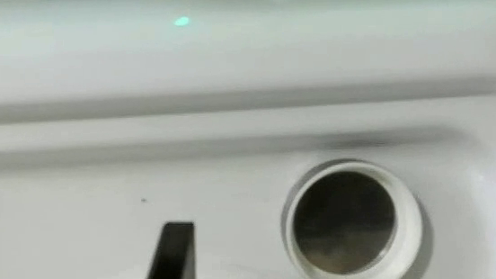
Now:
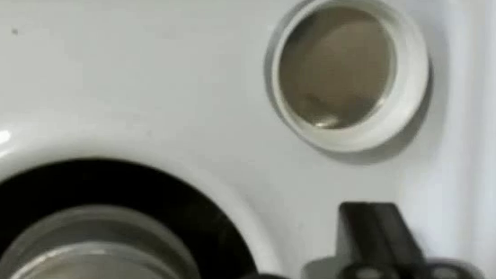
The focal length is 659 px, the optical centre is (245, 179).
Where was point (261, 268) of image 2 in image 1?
out of view
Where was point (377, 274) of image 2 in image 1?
on the gripper
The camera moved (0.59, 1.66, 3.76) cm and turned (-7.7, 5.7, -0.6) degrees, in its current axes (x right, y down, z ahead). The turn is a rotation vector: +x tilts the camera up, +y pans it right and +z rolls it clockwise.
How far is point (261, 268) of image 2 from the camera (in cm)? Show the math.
Match in image 1: out of view, so can't triangulate
Depth by eye: about 20.0 cm
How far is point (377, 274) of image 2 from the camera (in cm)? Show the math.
Match in image 1: it moves with the camera, so can't triangulate
Depth by eye: about 12.7 cm
